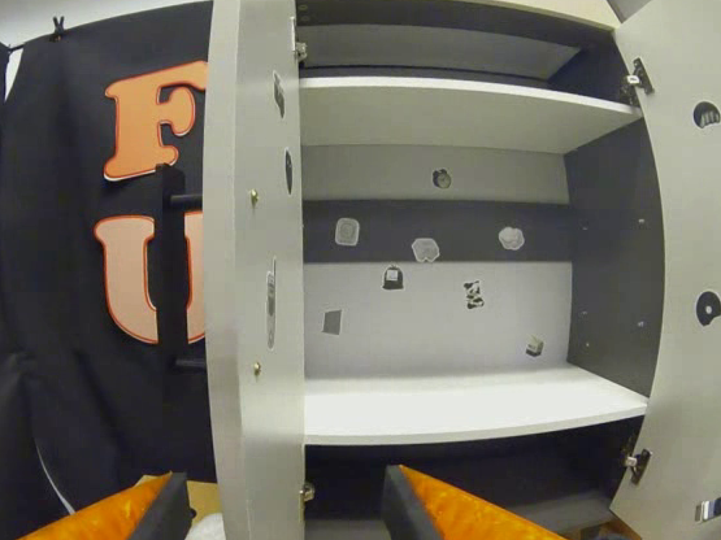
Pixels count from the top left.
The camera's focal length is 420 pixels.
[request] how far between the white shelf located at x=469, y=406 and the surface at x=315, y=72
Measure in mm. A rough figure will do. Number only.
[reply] 717
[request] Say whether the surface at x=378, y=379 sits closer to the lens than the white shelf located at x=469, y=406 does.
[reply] no
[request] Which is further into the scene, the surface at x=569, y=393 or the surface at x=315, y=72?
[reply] surface at x=315, y=72
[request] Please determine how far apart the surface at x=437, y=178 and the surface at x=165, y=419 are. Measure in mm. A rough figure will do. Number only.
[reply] 819
